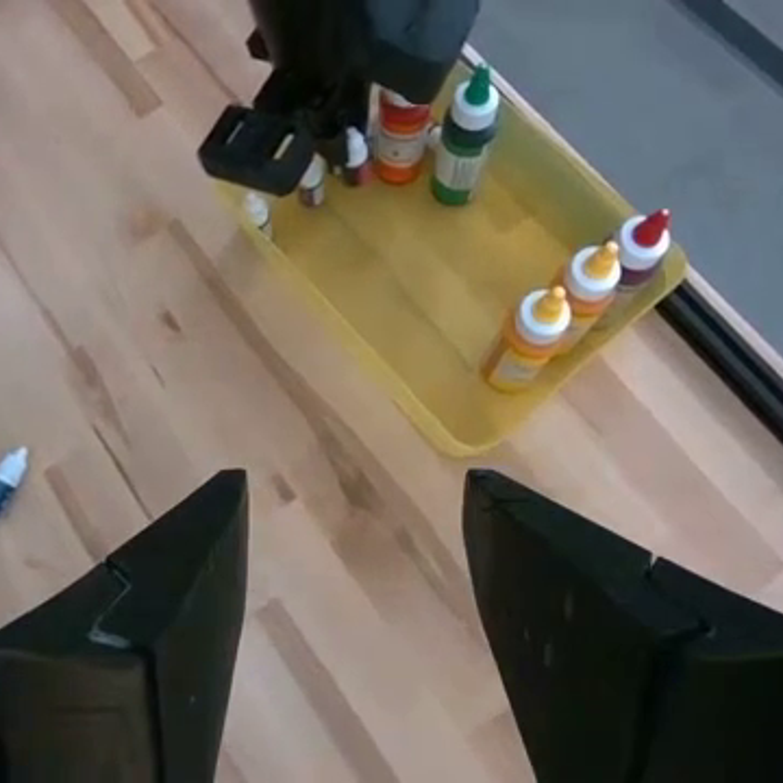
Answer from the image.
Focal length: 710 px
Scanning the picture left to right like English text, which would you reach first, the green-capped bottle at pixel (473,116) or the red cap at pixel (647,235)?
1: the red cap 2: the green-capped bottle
2
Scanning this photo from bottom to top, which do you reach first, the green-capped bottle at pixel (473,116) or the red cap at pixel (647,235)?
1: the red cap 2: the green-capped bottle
1
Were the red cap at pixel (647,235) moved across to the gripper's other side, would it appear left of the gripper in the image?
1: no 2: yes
2
